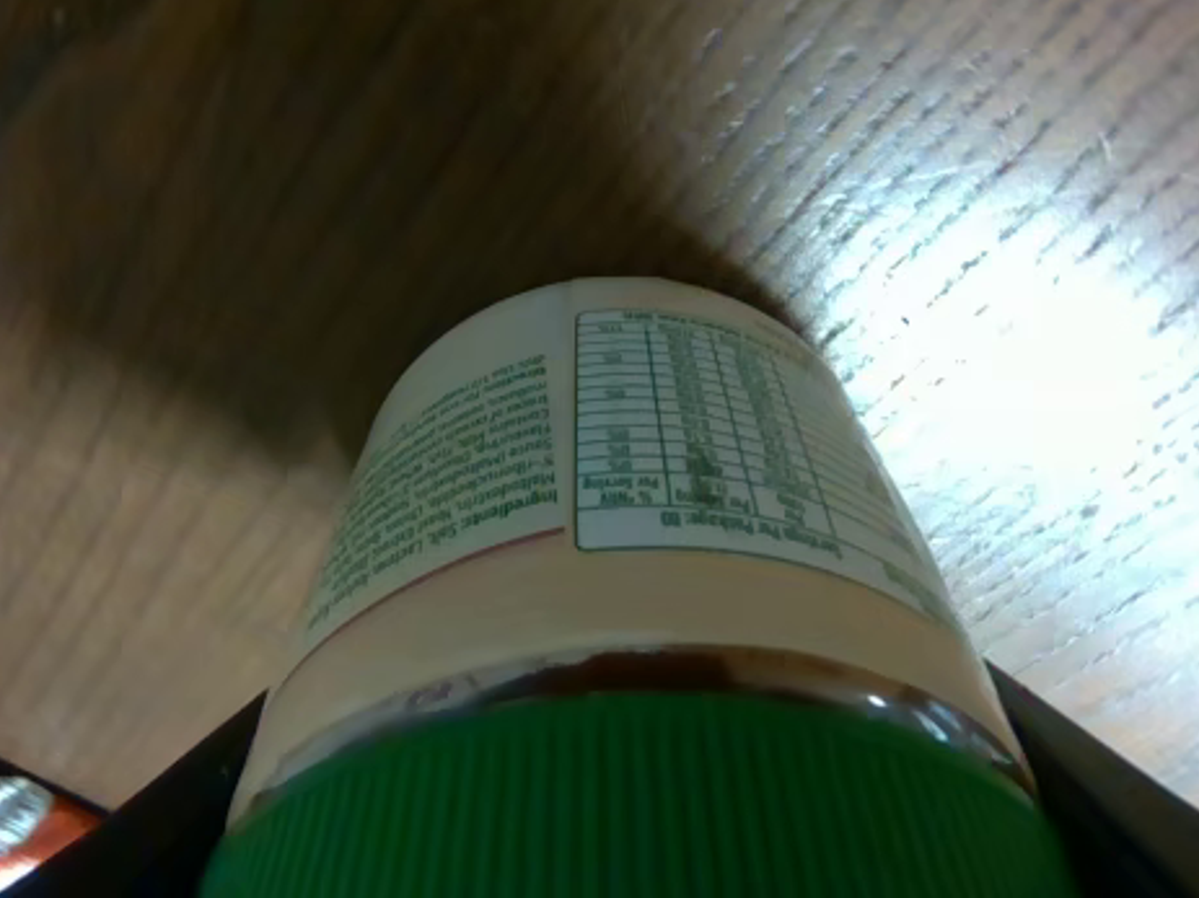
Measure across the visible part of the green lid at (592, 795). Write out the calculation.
Actual span ≈ 5.1 cm
Opposite edges: (280, 795), (1024, 795)
Span in pixels = 1024 - 280 = 744 px
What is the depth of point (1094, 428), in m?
0.113
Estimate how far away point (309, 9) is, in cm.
8.3
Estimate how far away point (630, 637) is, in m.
0.056
